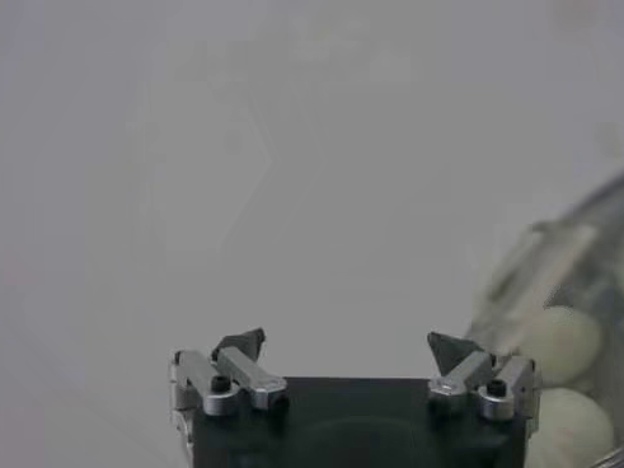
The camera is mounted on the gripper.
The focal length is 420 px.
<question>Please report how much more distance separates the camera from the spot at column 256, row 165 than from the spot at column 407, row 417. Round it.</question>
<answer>By about 53 cm.</answer>
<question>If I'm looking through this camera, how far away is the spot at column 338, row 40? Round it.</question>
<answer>Its depth is about 68 cm.</answer>
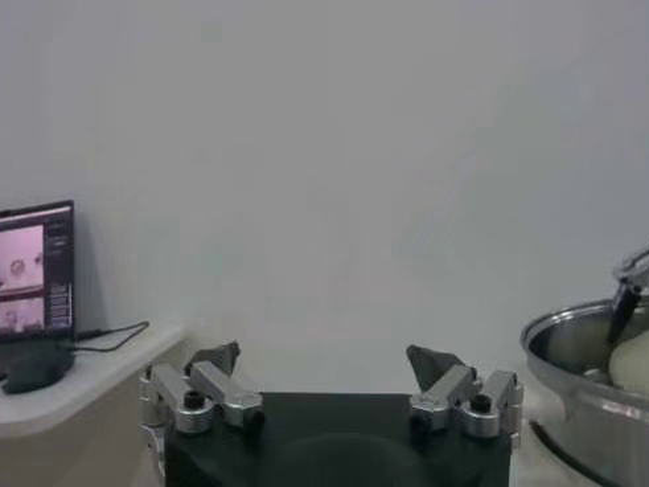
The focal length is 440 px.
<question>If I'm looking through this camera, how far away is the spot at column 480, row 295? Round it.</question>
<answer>Its depth is about 69 cm.</answer>
